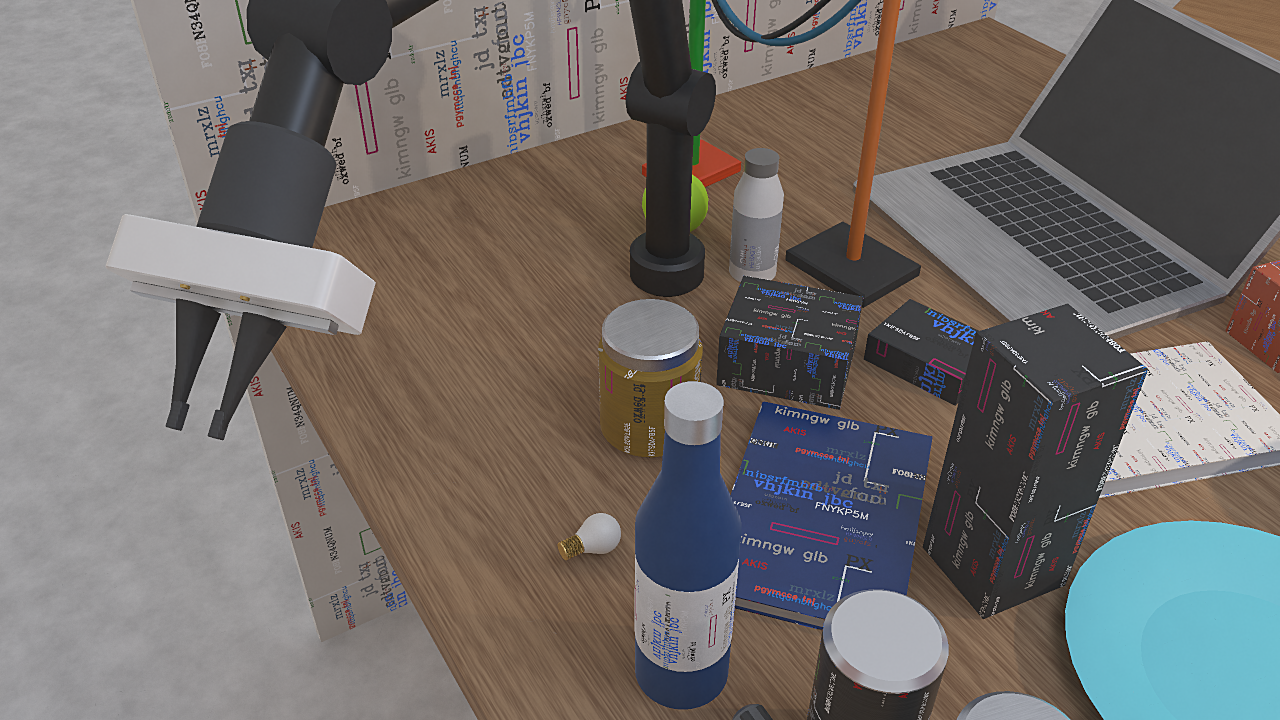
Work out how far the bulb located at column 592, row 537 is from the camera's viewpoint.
778 millimeters
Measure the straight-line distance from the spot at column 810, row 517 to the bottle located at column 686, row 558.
218 millimeters
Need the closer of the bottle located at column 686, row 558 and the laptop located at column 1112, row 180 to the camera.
the bottle
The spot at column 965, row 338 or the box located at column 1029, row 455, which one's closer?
the box located at column 1029, row 455
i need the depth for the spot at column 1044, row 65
1399 millimeters
